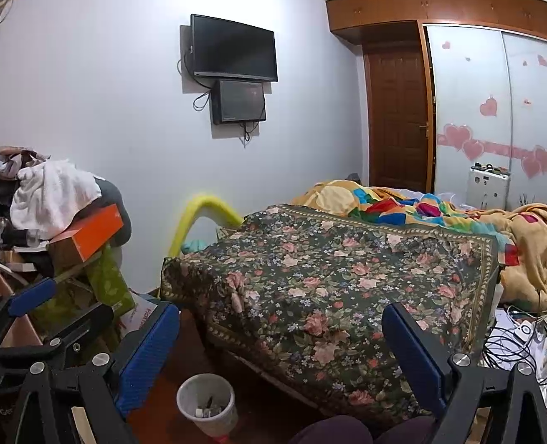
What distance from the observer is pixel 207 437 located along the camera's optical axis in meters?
0.631

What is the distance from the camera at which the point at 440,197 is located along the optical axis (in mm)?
1241

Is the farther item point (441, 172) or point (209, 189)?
point (441, 172)

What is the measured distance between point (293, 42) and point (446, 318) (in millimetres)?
2301

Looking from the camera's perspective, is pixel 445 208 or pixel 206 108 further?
pixel 206 108

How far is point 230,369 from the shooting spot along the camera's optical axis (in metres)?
0.943

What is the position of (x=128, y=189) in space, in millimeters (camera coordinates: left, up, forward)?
(765, 181, 1202)

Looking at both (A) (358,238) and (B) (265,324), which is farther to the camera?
(A) (358,238)

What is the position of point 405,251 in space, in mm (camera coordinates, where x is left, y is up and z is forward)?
(-440, -96, 777)

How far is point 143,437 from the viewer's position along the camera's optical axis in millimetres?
592

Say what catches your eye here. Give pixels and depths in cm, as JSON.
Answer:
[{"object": "white trash bin", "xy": [221, 424], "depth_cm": 58.9}, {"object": "dark floral blanket", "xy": [328, 285], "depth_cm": 68.4}]

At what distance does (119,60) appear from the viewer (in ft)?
3.198

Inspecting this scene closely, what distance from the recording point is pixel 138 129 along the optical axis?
117.7 cm

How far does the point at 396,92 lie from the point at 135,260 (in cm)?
315.6

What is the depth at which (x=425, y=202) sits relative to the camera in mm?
1186

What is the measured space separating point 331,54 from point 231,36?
4.822 ft

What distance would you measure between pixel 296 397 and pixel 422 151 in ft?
9.739

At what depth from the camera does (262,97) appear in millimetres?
1664
